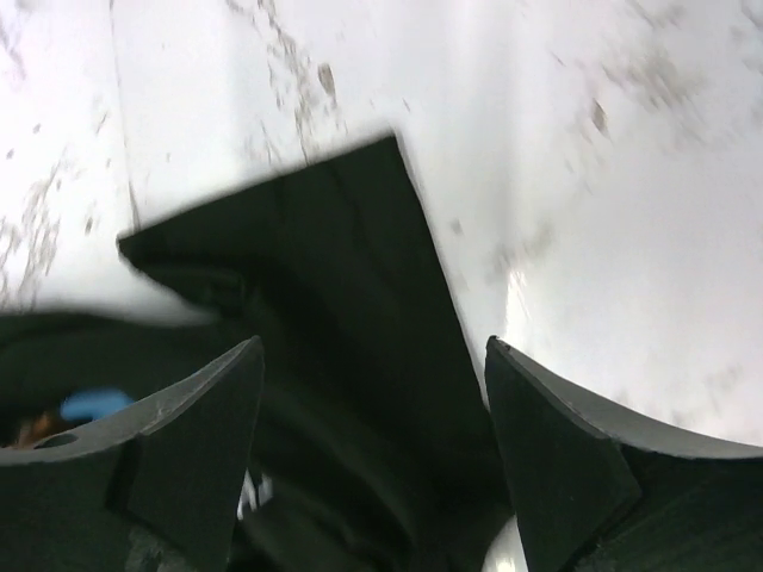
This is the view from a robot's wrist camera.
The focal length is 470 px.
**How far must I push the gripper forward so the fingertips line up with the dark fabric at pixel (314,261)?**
8.4 cm along the approach axis.

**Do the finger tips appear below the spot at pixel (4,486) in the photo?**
No.

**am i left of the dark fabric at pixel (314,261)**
No

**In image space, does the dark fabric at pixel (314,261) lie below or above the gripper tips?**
In the frame, the dark fabric at pixel (314,261) is above the gripper tips.

